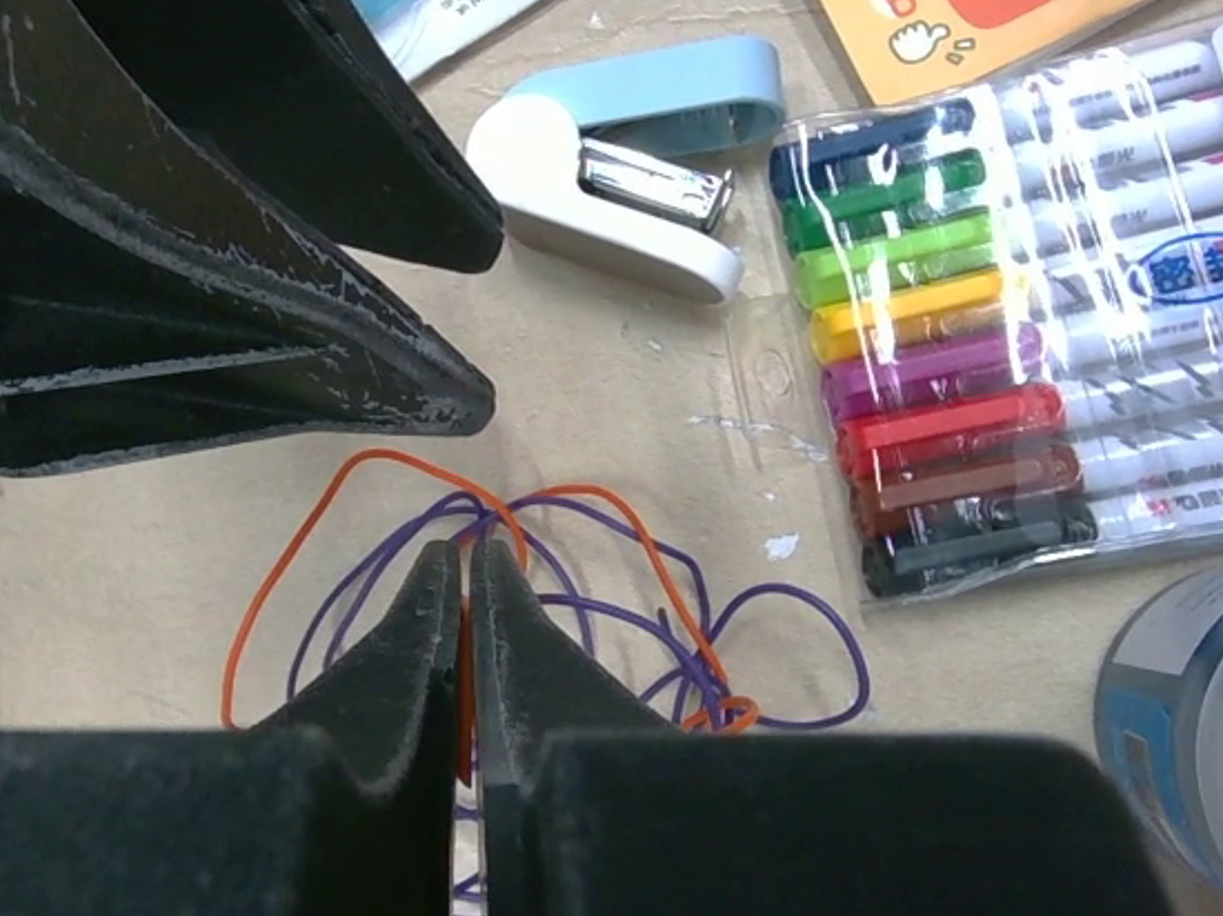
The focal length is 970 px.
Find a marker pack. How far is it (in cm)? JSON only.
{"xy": [1090, 299], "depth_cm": 18.6}
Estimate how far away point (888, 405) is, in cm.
19.5
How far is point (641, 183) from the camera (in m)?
0.206
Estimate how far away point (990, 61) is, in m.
0.199
